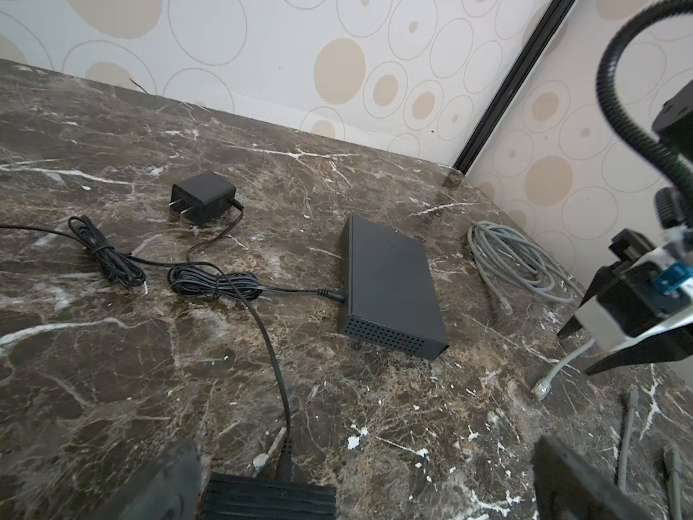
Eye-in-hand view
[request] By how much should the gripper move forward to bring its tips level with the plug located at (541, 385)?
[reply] approximately 20.3 centimetres
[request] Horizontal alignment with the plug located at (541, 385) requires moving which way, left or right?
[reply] right
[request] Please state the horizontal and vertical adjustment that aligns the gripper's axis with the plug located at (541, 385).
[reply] 18.9 centimetres to the right, 17.7 centimetres down
